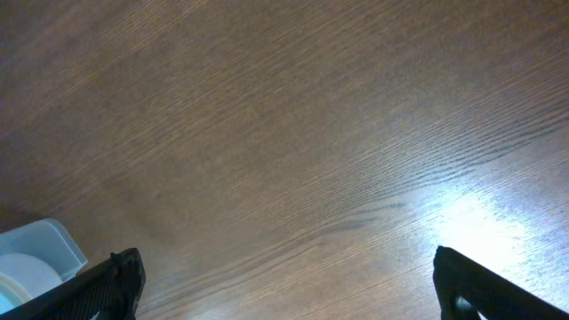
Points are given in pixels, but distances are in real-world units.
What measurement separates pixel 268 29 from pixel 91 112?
0.673ft

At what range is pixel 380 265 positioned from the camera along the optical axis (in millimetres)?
317

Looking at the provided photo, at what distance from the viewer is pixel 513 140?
0.924 feet

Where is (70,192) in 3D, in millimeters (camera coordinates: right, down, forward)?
(-238, 38, 322)

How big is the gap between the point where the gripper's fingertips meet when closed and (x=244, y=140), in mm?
214

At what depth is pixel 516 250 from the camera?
0.996 feet

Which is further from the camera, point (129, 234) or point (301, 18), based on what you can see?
point (129, 234)

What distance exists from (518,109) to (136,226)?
416mm

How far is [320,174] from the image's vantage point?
301 millimetres

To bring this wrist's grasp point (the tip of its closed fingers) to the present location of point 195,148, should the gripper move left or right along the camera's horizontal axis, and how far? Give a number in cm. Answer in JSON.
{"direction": "left", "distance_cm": 9.1}

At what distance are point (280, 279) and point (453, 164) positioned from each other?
223mm

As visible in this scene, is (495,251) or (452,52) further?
(495,251)

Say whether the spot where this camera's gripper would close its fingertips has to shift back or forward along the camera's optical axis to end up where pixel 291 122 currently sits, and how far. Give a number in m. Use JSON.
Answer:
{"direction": "forward", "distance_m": 0.197}

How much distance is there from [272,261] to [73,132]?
0.259 m

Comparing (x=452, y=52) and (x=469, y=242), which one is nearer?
(x=452, y=52)

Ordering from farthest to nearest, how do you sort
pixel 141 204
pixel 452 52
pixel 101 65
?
pixel 141 204 → pixel 101 65 → pixel 452 52

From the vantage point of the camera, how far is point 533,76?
0.269m

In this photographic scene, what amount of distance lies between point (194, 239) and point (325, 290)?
0.160 m

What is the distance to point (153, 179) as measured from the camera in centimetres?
31.3

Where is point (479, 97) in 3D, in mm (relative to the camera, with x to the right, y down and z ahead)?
(191, -59, 276)

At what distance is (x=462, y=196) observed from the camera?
296mm

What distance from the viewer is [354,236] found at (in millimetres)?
312

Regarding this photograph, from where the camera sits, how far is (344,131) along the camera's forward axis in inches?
11.43

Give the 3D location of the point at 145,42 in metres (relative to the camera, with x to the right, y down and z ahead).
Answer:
(-0.136, -0.116, 0.285)

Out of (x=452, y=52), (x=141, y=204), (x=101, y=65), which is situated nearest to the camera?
(x=452, y=52)

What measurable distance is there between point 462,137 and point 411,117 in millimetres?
55

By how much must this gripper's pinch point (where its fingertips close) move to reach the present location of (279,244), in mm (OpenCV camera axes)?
(-2, 59, 224)
